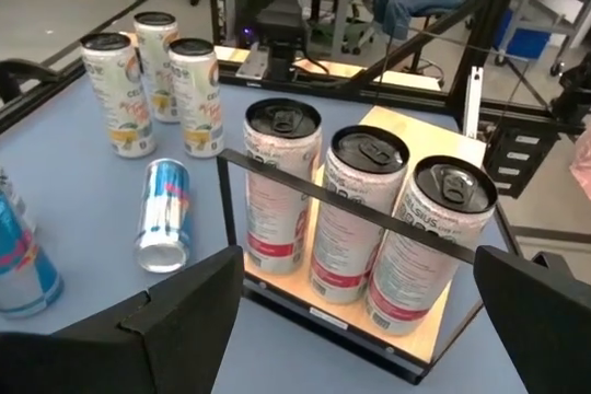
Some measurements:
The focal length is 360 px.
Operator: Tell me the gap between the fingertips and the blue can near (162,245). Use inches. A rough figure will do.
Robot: 11 in.
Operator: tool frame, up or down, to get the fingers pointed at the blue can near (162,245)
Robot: Down.
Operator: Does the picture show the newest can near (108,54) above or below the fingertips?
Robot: Above.
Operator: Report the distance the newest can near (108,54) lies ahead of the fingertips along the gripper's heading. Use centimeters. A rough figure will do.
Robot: 33 cm.
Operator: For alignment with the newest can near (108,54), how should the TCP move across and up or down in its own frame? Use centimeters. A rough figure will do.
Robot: 26 cm left / 8 cm up.
